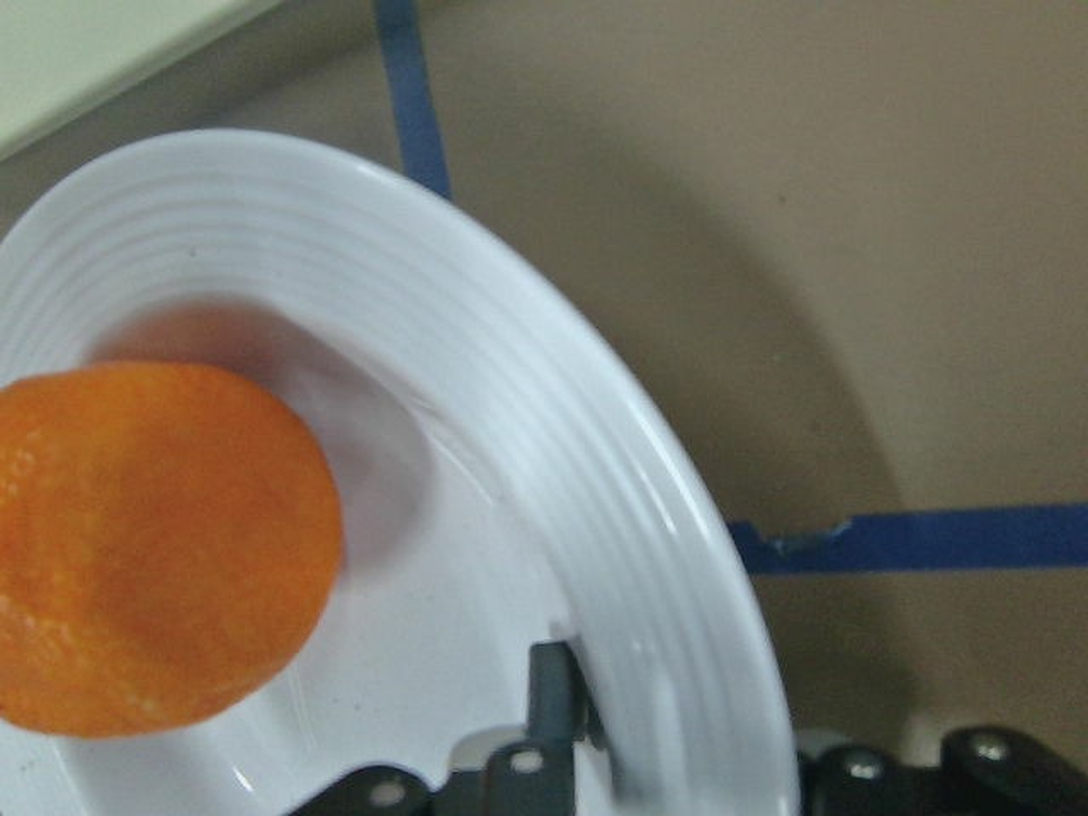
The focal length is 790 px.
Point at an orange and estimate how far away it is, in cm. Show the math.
Pixel: (153, 543)
Edges: (172, 362), (172, 728)
Size in the image = 728 - 362 = 366 px
True size ≈ 6.6 cm
Distance from the camera = focal length · true size / size in the image = 790 · 6.6 / 366 = 14.2 cm
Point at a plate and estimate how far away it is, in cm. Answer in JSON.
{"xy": [561, 424], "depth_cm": 11.6}
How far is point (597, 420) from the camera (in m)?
0.112
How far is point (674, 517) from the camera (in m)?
0.109
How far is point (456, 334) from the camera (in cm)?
12.2
